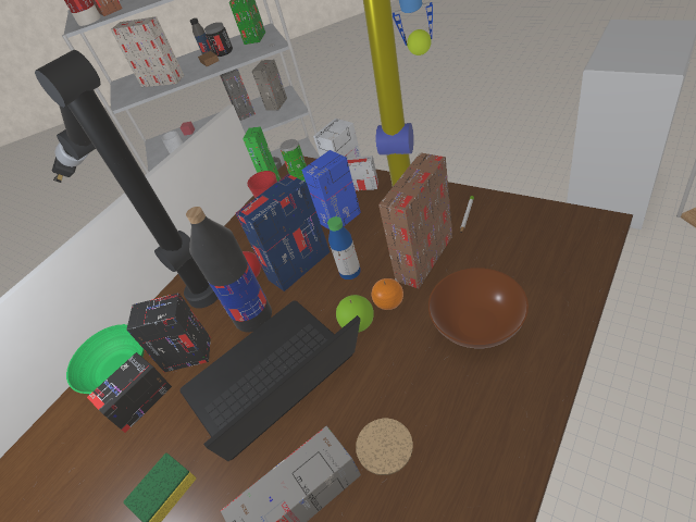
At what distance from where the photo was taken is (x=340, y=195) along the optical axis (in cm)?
120.3

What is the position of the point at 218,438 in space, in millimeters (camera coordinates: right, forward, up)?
(-189, 726, -259)

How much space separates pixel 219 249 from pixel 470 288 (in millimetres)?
499

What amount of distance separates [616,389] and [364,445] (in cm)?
108.3

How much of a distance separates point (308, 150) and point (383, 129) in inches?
51.52

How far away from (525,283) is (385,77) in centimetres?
50.8

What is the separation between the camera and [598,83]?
1664mm

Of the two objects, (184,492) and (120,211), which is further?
(120,211)

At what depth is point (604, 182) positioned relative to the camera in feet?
6.270

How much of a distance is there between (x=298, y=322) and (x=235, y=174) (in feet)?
2.441

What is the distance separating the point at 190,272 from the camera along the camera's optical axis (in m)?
1.108

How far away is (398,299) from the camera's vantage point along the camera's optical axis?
1015 mm

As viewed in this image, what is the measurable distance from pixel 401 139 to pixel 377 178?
28.2 centimetres

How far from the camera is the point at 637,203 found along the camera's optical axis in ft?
6.243

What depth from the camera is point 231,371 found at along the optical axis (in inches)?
39.80

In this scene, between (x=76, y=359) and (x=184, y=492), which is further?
(x=76, y=359)

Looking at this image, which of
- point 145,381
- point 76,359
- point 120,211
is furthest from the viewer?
point 120,211

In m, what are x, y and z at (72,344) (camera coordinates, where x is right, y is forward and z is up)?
(-0.708, 1.282, -0.214)

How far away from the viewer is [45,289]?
1188mm

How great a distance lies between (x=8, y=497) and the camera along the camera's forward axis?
36.83 inches

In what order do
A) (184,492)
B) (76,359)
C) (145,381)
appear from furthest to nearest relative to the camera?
1. (76,359)
2. (145,381)
3. (184,492)

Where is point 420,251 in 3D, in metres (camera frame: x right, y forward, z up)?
(0.148, 1.021, 0.019)
